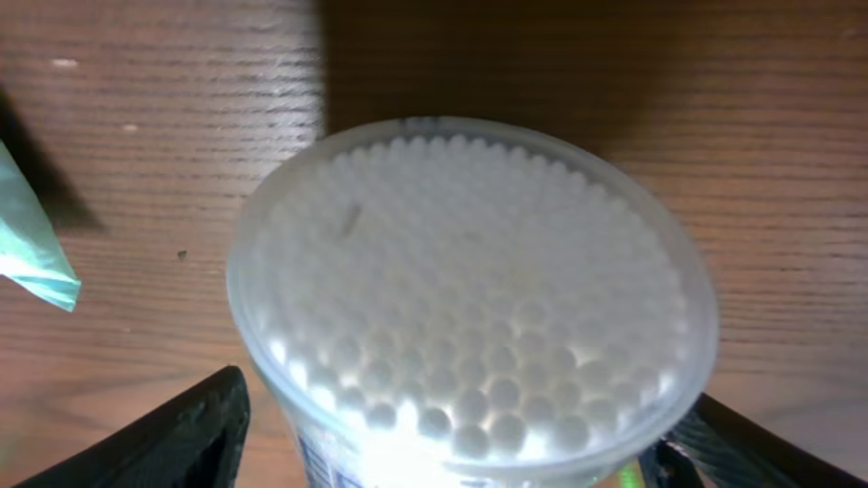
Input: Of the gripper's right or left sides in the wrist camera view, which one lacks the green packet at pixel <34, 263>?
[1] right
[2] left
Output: 1
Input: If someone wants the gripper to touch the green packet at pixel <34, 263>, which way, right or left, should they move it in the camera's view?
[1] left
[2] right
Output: 1
